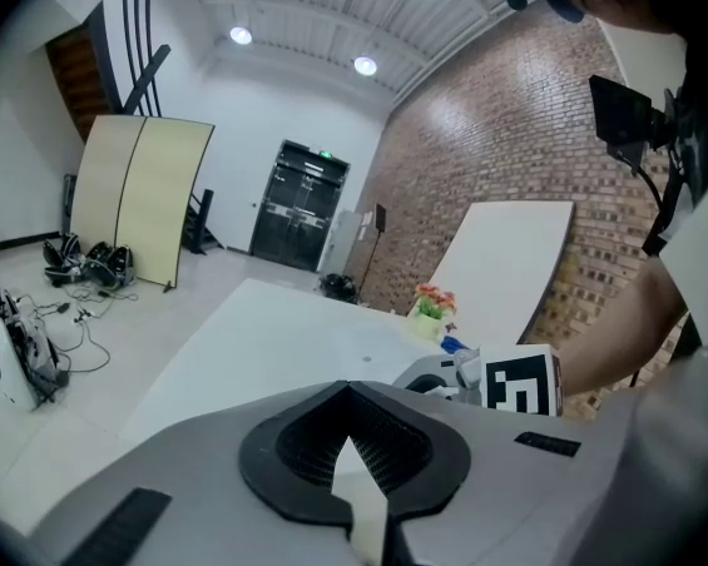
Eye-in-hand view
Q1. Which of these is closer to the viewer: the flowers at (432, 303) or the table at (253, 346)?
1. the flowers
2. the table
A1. 2

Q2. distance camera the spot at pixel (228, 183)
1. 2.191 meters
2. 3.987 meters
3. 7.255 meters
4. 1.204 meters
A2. 2

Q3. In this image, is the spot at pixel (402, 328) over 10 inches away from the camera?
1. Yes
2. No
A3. 1

